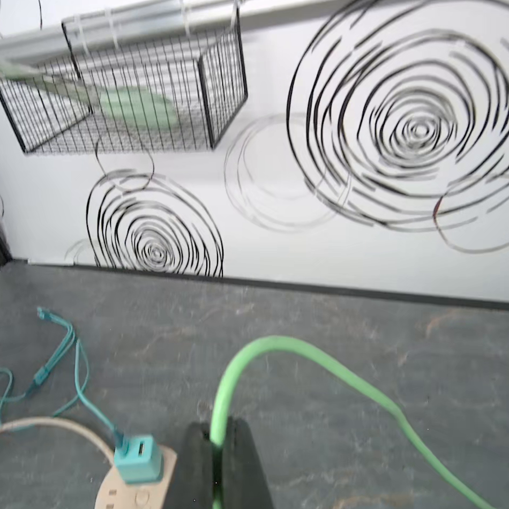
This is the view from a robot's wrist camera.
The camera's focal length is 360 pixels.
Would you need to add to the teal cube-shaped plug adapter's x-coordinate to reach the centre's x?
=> yes
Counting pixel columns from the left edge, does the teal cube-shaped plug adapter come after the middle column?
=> no
